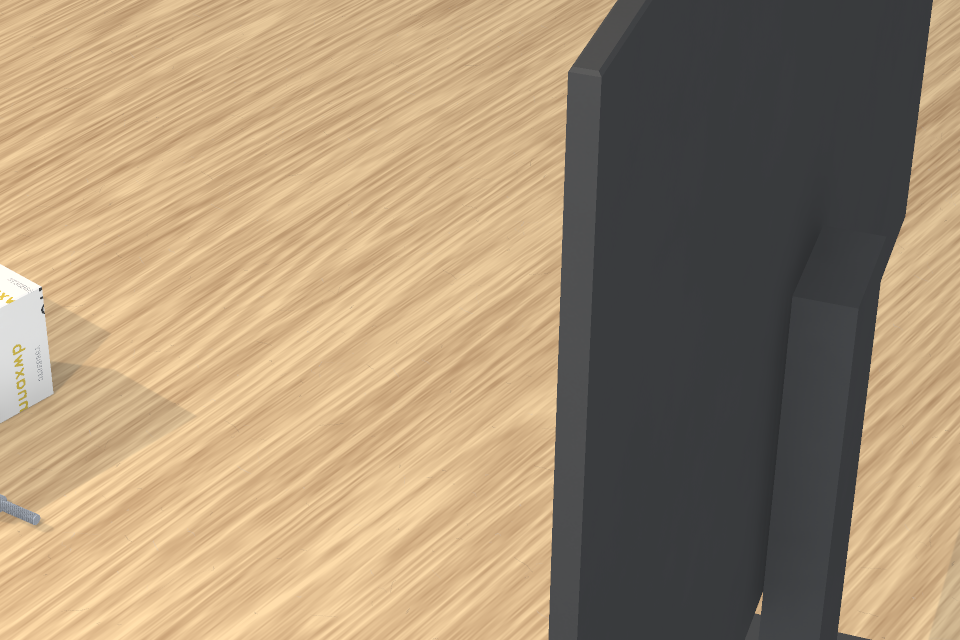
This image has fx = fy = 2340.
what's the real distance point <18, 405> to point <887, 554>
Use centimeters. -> 48
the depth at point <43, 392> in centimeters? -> 130
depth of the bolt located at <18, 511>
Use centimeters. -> 120
